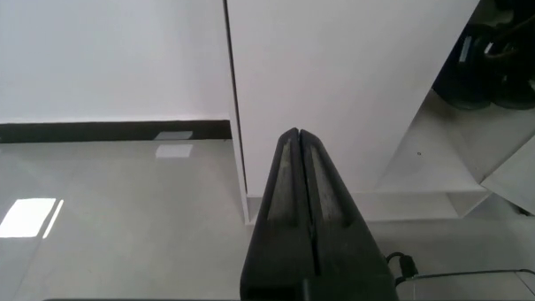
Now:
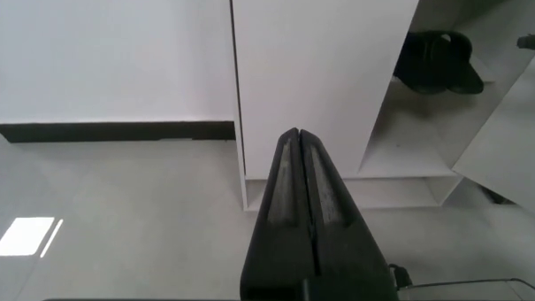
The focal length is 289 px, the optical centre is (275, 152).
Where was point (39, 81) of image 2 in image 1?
[24, 79]
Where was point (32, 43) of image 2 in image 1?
[11, 38]
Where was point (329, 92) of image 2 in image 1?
[350, 107]
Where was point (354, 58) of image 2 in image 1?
[383, 70]
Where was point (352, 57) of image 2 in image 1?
[381, 68]
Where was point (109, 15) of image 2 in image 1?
[96, 6]
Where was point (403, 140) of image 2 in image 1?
[425, 148]
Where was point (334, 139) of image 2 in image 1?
[353, 155]
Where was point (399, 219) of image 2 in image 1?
[417, 234]
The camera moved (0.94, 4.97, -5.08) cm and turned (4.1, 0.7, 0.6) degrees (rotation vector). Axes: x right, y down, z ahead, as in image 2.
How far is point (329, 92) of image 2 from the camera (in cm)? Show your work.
Same point in image 1: (350, 107)
Lens distortion: small
Without the rotation = (350, 107) rotated by (-4.1, -0.7, -0.6) degrees = (345, 127)
Parallax in y = 127 - 92 = 35 px
Pixels from centre = 127 - 152 = -25 px
Depth = (focal length * move down - pixels from centre * move ahead) / parallax = (289 * 4.97 - (-25) * (-5.08)) / 35 = (1436.33 - 127) / 35 = 1309.33 / 35 = 37.4 cm
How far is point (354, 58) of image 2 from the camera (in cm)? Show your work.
Same point in image 1: (383, 70)
Lens distortion: small
Without the rotation = (383, 70) rotated by (-4.1, -0.7, -0.6) degrees = (376, 91)
Parallax in y = 91 - 58 = 33 px
Pixels from centre = 91 - 152 = -61 px
Depth = (focal length * move down - pixels from centre * move ahead) / parallax = (289 * 4.97 - (-61) * (-5.08)) / 33 = (1436.33 - 309.88) / 33 = 1126.45 / 33 = 34.1 cm
